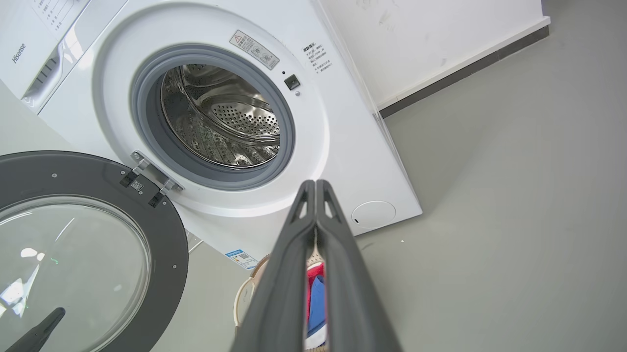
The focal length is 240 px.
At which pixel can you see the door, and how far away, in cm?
(87,244), 45.0 cm

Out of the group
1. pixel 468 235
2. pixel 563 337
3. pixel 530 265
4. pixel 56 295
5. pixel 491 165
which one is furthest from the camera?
pixel 491 165

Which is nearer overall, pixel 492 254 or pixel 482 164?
pixel 492 254

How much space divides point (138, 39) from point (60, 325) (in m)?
0.52

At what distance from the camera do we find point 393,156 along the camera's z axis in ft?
1.68

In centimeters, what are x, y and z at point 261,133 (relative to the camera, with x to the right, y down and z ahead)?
(-19.2, -15.9, 93.8)

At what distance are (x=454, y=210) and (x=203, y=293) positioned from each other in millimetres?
946

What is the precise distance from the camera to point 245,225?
2.231 ft

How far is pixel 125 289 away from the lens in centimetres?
48.6

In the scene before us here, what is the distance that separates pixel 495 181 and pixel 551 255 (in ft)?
0.71

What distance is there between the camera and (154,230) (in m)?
0.54

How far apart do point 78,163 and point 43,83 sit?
0.562 feet

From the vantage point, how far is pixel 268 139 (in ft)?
3.08

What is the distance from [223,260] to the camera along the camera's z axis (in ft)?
3.41

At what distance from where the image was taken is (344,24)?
883 mm

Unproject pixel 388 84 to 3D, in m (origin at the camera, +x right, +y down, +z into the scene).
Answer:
(0.319, -0.377, 1.002)

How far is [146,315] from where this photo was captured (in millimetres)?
501

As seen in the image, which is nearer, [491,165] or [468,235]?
[468,235]
